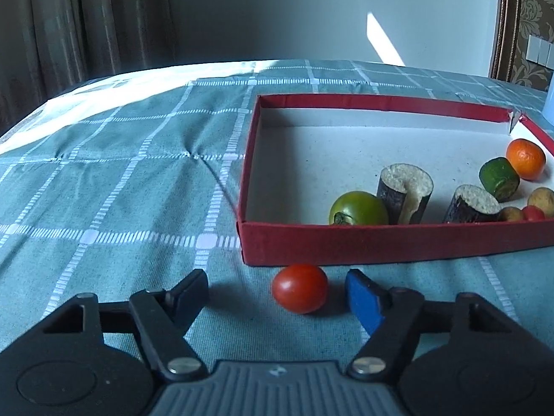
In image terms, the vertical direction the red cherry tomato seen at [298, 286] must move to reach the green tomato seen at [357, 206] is up.
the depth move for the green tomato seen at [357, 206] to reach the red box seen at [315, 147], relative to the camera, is farther
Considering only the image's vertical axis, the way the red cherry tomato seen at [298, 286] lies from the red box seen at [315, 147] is down.
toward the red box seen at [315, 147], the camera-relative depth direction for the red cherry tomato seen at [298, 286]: farther
